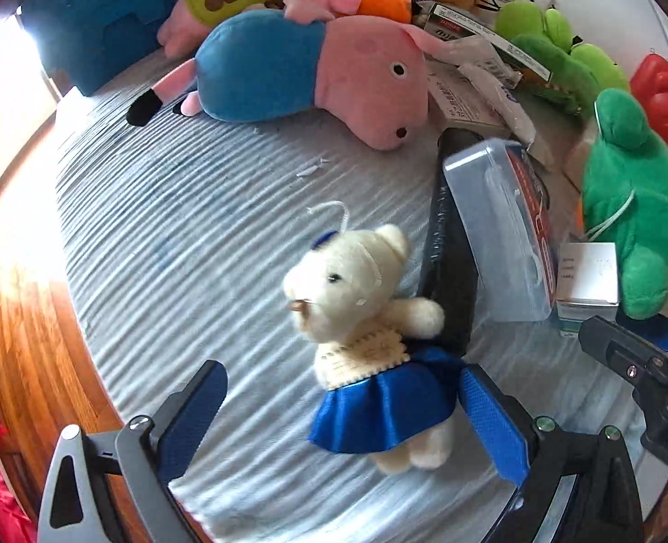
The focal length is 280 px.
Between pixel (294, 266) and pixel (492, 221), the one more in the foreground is pixel (492, 221).
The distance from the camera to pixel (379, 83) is 0.151 metres.
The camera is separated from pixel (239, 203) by 0.172 metres.
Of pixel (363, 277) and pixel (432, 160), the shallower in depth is pixel (363, 277).
